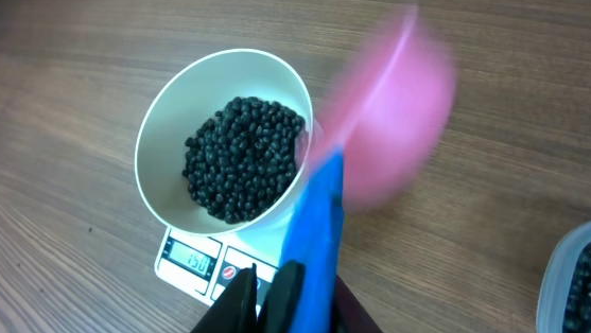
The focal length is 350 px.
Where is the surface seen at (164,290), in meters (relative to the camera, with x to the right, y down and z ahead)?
(-0.143, 0.135, 0.373)

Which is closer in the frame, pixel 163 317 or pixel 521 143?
pixel 521 143

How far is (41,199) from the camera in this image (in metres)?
0.475

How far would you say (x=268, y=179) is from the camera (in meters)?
0.314

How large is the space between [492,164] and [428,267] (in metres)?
0.108

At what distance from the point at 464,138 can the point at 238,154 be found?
0.691 feet

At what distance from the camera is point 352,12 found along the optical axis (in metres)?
0.402

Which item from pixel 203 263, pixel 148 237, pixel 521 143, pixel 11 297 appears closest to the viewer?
pixel 521 143

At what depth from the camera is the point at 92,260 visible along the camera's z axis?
416 millimetres

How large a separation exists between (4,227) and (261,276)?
0.420 m

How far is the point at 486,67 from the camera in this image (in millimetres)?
334

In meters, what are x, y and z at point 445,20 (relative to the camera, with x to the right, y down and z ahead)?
(0.158, -0.154, 0.362)

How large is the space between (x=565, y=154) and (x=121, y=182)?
1.560ft

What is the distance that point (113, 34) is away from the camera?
1.757ft

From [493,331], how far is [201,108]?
1.058ft

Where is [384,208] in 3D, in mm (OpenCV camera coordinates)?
(83, 39, 326)

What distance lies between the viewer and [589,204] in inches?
10.91

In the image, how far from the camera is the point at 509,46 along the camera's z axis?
333 millimetres

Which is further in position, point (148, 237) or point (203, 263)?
point (148, 237)

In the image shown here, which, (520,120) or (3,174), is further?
(3,174)

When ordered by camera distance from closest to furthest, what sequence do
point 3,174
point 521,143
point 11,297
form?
point 521,143 → point 11,297 → point 3,174

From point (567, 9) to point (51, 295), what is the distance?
64.9 centimetres

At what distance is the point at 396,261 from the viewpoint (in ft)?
1.014
